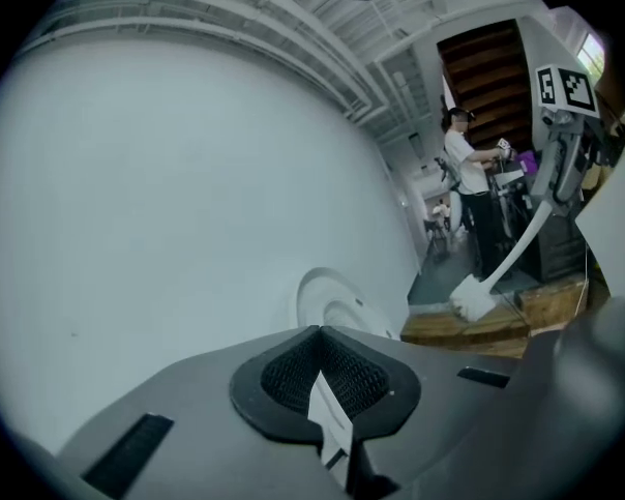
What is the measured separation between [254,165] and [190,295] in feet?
1.69

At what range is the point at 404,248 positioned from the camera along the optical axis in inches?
59.82

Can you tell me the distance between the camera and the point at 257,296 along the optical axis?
466 mm

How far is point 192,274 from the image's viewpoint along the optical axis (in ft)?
1.18

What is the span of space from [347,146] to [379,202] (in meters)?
0.59

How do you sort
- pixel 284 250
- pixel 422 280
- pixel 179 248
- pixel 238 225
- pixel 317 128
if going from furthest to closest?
pixel 422 280 > pixel 317 128 > pixel 284 250 > pixel 238 225 > pixel 179 248

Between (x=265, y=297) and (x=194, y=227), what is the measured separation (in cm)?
30.2

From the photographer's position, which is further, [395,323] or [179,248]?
[395,323]

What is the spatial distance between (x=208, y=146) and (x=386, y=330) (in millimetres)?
969

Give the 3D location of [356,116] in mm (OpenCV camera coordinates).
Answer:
(529, -1652, 1537)

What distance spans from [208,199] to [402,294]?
1.51 m

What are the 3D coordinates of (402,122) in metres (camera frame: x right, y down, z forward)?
(1.455, -2.108, 1.920)

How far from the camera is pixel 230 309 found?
403 mm

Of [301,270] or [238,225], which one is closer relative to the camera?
[238,225]

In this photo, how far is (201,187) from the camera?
0.41 m

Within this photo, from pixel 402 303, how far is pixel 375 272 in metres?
0.55

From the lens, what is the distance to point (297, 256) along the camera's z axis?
61.2 cm

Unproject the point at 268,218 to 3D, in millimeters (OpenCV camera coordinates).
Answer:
(-163, -115, 561)

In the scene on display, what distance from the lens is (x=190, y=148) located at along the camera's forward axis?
1.303 ft

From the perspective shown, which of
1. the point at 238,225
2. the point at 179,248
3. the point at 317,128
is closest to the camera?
the point at 179,248

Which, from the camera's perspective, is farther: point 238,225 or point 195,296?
point 238,225

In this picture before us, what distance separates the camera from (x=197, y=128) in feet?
1.36

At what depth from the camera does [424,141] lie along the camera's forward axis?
221.3 centimetres
